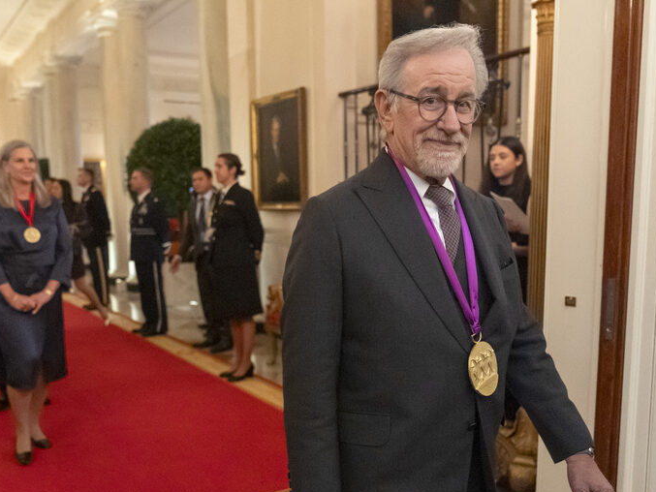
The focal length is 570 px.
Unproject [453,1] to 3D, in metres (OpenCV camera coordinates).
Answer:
(1.04, -2.01, 4.73)

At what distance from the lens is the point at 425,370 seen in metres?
1.24

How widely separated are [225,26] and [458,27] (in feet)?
19.3

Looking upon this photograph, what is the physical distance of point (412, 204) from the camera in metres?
1.32

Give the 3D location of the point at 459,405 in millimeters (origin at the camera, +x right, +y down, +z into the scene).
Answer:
(294, 356, 1282)

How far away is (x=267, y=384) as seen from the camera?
4.73 meters

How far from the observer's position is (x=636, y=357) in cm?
193

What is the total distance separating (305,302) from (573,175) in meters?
1.34

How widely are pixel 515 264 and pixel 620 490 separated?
1.06 meters

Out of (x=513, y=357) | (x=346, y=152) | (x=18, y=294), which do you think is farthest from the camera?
(x=346, y=152)

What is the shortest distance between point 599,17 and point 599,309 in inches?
39.9

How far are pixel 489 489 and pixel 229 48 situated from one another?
5735 mm

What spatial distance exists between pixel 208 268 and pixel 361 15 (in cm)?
258

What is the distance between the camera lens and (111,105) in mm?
9947

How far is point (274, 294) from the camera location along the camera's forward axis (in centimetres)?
515

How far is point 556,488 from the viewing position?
2241 millimetres

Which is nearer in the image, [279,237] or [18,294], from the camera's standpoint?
[18,294]

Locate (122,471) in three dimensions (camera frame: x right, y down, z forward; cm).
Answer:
(-116, 127, 321)

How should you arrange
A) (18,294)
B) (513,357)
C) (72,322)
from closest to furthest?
(513,357) → (18,294) → (72,322)

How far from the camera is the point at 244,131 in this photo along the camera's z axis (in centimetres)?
618

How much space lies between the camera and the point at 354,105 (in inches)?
196

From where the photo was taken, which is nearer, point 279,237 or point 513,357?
point 513,357

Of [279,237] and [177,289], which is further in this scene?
[177,289]
